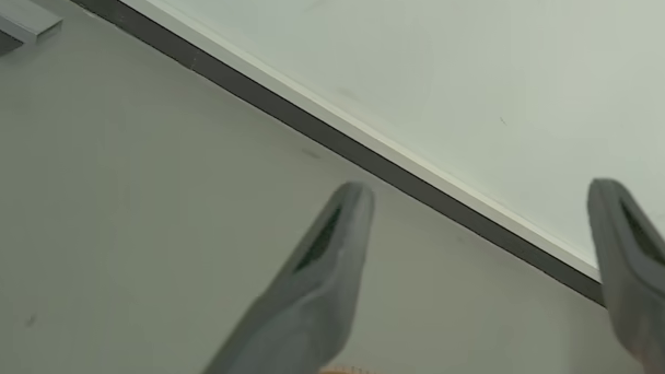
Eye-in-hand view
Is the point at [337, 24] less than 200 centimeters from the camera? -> Yes.
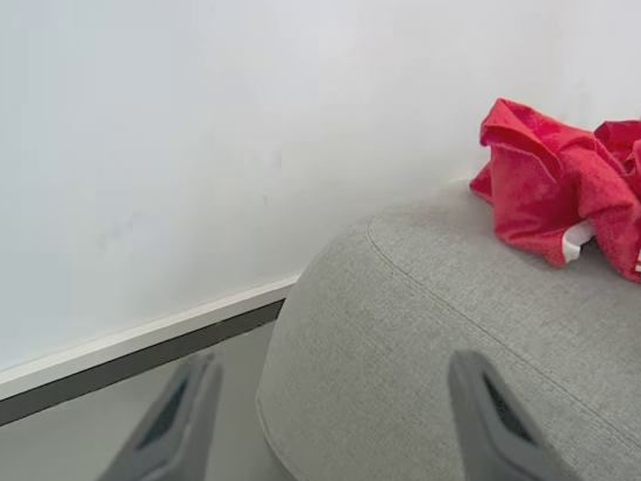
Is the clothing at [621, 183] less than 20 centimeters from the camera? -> No.
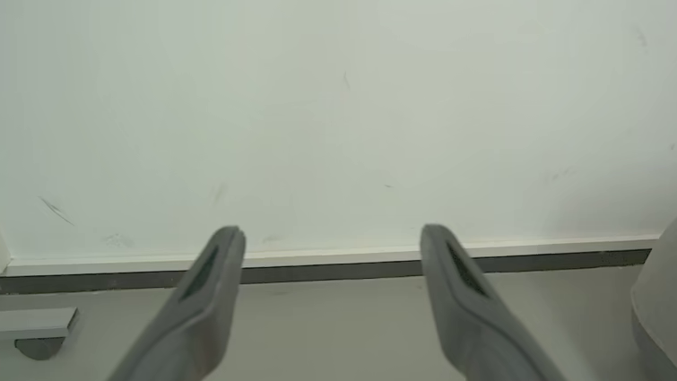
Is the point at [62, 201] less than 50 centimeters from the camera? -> No.
